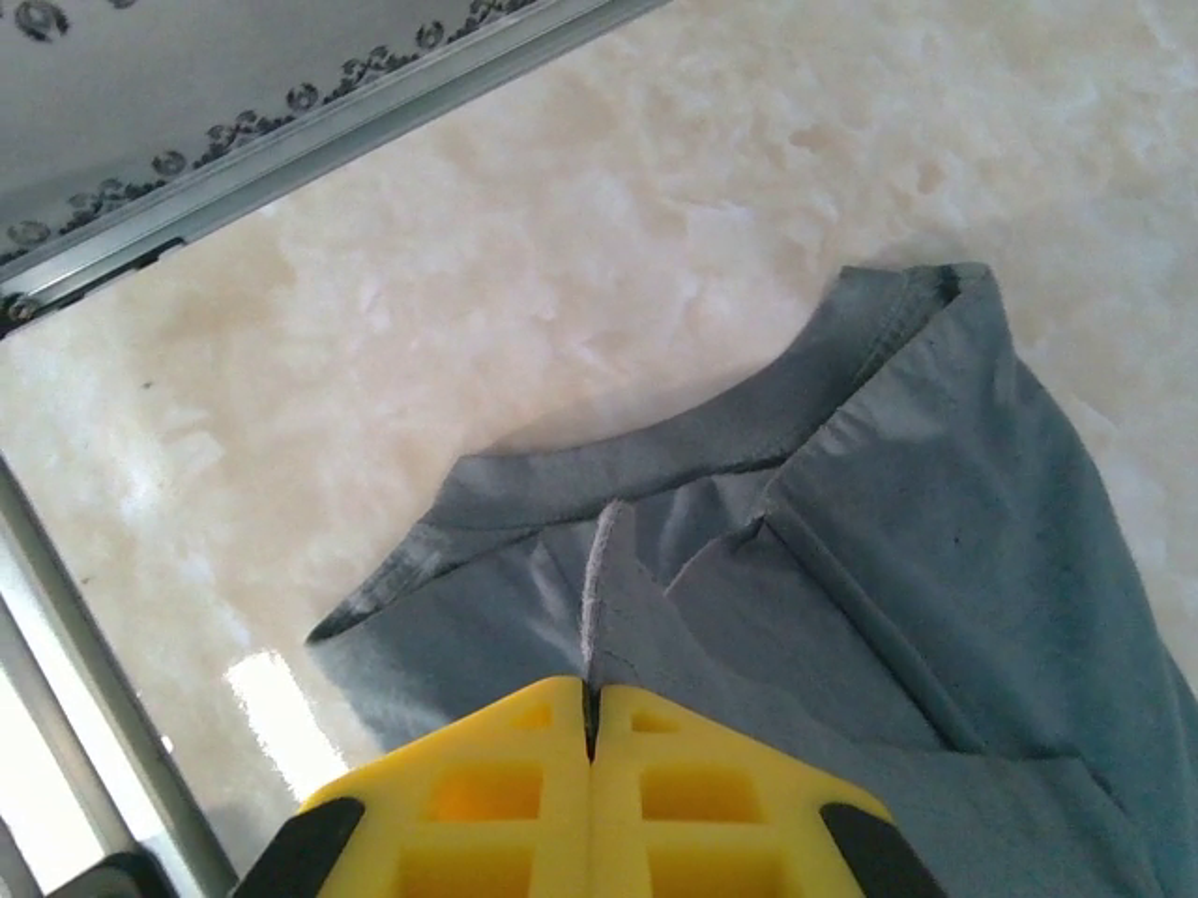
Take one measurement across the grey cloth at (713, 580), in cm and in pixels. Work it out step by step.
True size ≈ 25.9 cm
Opposite edges: (369, 580), (1139, 580)
Apparent size = 1139 − 369 = 770 px
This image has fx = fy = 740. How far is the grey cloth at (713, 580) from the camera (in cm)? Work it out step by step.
Depth = focal length × true size ÷ apparent size = 740 × 25.9 ÷ 770 = 24.9 cm
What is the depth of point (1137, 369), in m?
0.28
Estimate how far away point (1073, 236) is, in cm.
28.1
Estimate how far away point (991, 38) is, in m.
0.29
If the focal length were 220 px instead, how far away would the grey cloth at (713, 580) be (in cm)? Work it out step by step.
Depth = focal length × true size ÷ apparent size = 220 × 25.9 ÷ 770 = 7.4 cm
